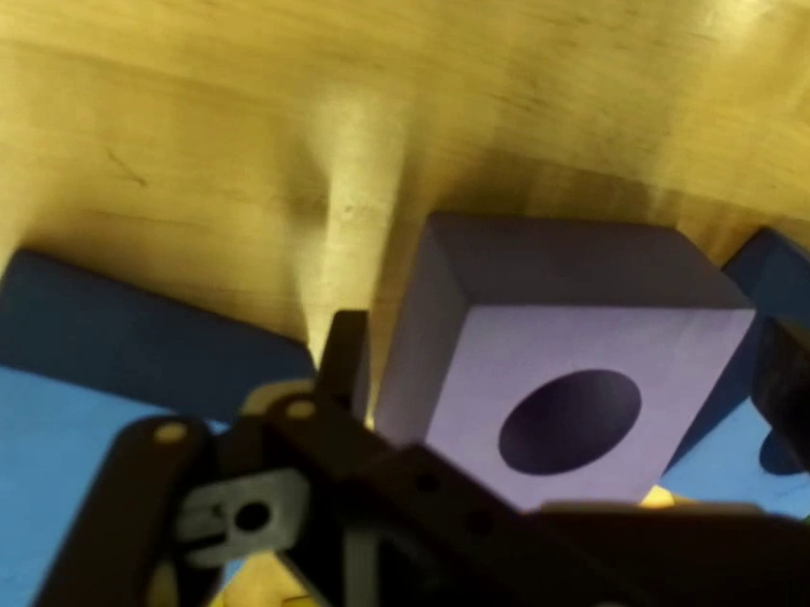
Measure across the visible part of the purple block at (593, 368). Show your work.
Real span ≈ 8.1 cm
Endpoints: (400, 318), (706, 398)
Span in pixels = sqrt((706 - 400)^2 + (398 - 318)^2) = 316 px
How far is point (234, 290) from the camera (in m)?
0.18
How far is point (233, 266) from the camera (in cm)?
17.7
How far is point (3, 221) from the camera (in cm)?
15.7
